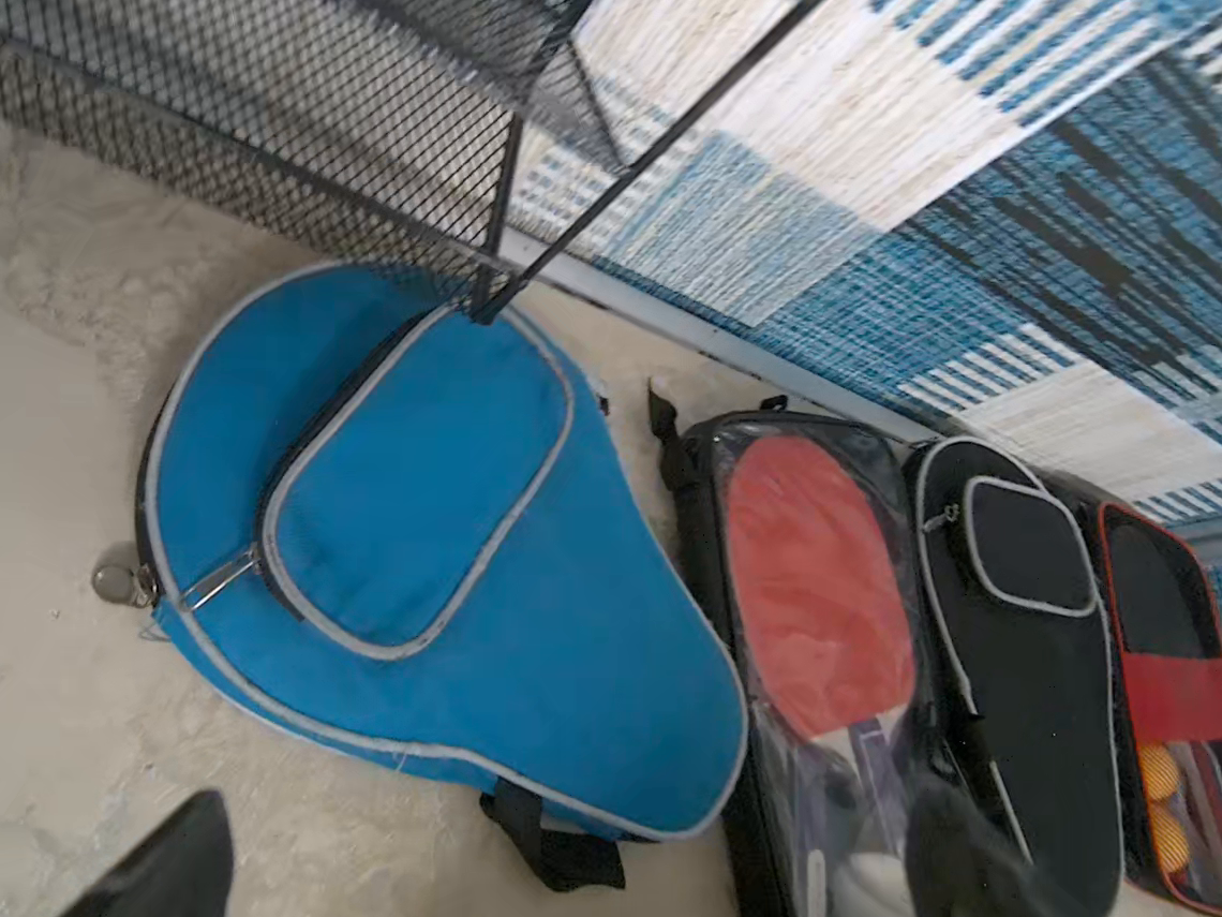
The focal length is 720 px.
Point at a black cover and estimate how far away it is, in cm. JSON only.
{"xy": [1027, 659], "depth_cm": 46.7}
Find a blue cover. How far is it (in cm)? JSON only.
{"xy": [505, 640], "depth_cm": 29.7}
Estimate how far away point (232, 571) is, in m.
0.25
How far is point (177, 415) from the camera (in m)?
0.27
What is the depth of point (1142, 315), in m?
0.46
